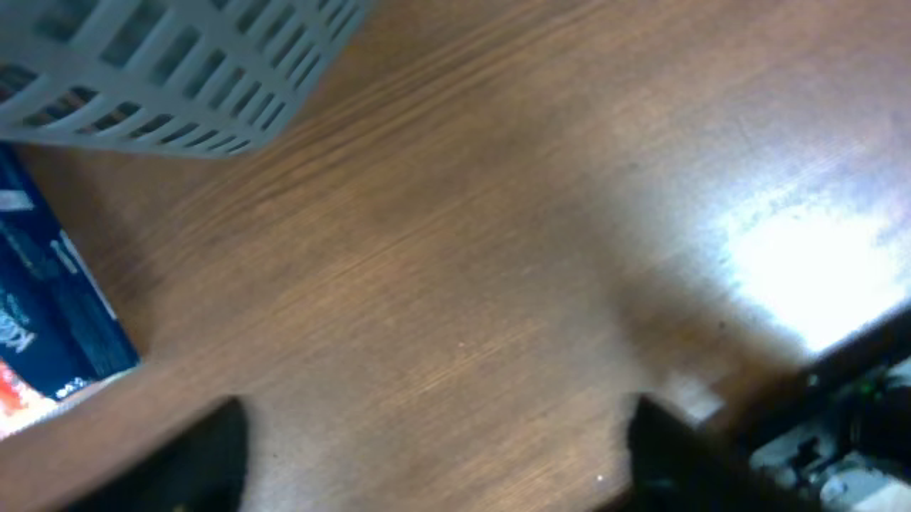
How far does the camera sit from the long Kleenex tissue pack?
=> 28.2 centimeters.
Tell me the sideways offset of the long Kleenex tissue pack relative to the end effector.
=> 23.9 centimeters left.
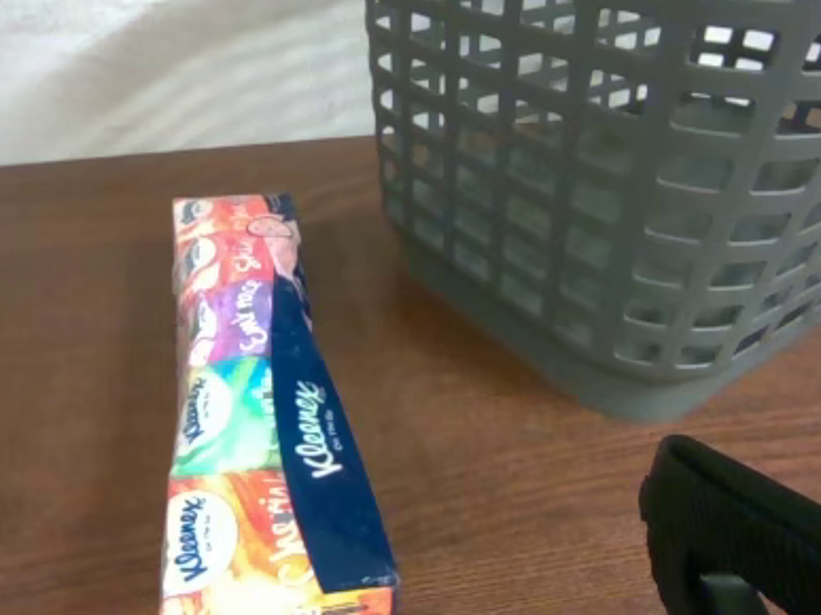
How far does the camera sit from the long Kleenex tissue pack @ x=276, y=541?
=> 22.1 centimeters.
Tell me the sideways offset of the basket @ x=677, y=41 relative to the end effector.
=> 11.8 centimeters right.
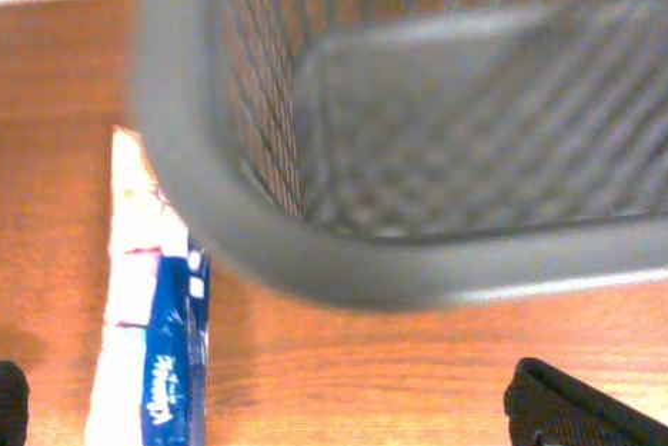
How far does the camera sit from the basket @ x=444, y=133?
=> 38.8 centimeters.
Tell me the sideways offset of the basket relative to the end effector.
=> 13.4 centimeters right.
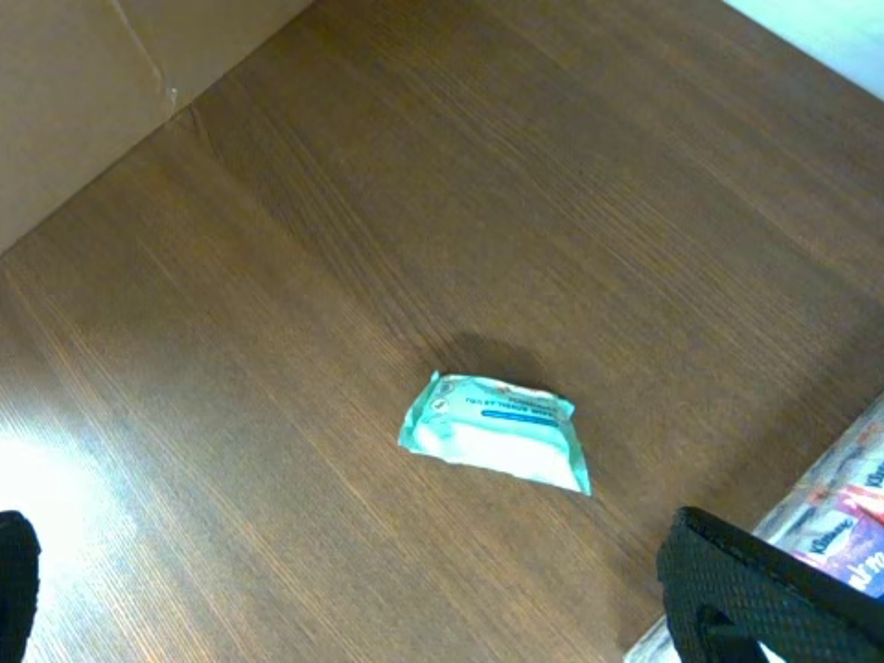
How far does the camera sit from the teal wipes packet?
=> 39.0 centimeters.
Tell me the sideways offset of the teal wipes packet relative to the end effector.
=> 7.8 centimeters right.
